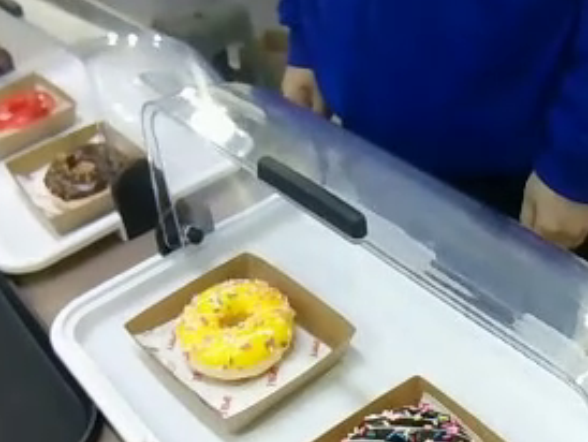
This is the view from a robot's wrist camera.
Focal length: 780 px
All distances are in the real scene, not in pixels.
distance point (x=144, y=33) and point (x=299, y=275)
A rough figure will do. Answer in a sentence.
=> Between point (x=144, y=33) and point (x=299, y=275), the distance is 27 centimetres.
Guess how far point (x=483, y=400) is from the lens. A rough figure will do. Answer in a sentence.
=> The depth of point (x=483, y=400) is 54 centimetres.
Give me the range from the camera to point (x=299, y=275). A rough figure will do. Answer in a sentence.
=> Looking through the camera, point (x=299, y=275) is about 68 centimetres away.
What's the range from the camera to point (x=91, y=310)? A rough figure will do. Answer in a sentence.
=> From the lens, point (x=91, y=310) is about 64 centimetres away.
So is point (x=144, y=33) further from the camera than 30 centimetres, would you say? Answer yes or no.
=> yes
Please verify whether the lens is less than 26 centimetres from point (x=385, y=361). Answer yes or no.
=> no
